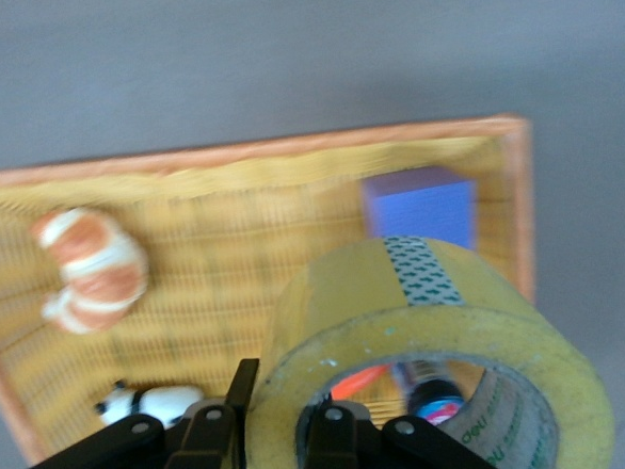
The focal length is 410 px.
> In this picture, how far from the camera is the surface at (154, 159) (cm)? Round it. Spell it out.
Twenty-six centimetres.
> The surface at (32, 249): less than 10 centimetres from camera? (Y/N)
N.
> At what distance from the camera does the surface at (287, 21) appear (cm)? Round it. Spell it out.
Thirty centimetres.
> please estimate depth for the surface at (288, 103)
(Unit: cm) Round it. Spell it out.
Thirty-one centimetres.
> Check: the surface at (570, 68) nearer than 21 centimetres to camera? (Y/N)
N.
